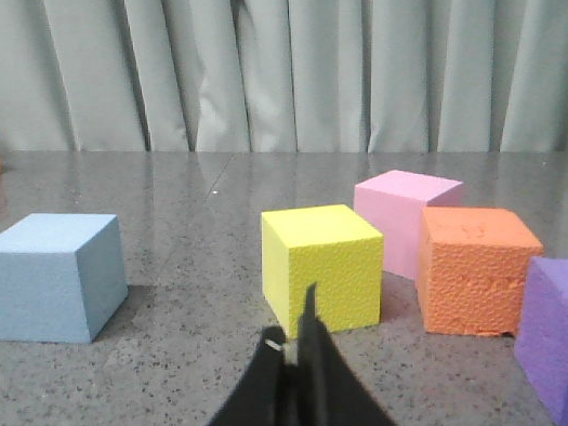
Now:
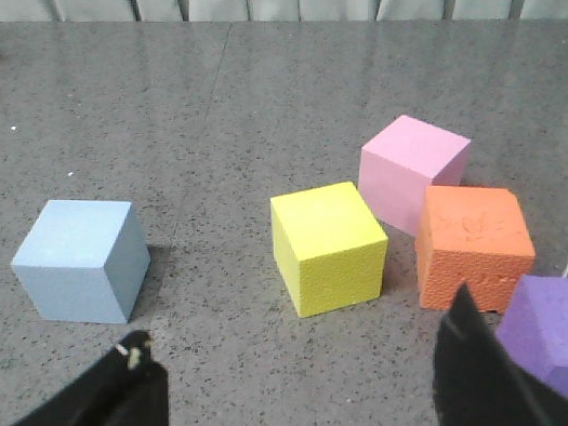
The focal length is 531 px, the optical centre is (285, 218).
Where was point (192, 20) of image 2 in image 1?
[198, 150]
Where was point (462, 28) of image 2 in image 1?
[447, 157]
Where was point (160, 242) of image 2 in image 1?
[141, 283]
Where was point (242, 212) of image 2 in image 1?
[232, 262]
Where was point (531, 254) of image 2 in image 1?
[539, 246]
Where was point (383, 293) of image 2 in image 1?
[383, 320]
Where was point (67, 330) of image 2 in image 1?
[21, 348]
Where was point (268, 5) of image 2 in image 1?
[268, 138]
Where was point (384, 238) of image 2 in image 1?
[380, 237]
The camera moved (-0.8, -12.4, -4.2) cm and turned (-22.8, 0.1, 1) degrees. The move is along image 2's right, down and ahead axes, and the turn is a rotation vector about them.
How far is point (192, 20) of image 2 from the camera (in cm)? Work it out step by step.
In image 1: (198, 150)
Lens distortion: small
Corrected for the turn = (198, 150) rotated by (22.8, -0.1, -1) degrees = (181, -88)
Disparity in y = -88 - 20 = -108 px
Pixels from centre = -88 - 218 = -306 px
Depth = (focal length · move down - pixels from centre · move ahead) / disparity = (531 · (-12.4) - (-306) · (-4.2)) / (-108) = (-6584.4 - 1285.2) / (-108) = -7869.6 / (-108) = 72.9 cm
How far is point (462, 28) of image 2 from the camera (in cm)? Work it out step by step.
In image 1: (447, 157)
Lens distortion: small
Corrected for the turn = (447, 157) rotated by (22.8, -0.1, -1) degrees = (465, -84)
Disparity in y = -84 - 28 = -112 px
Pixels from centre = -84 - 218 = -302 px
Depth = (focal length · move down - pixels from centre · move ahead) / disparity = (531 · (-12.4) - (-302) · (-4.2)) / (-112) = (-6584.4 - 1268.4) / (-112) = -7852.8 / (-112) = 70.1 cm
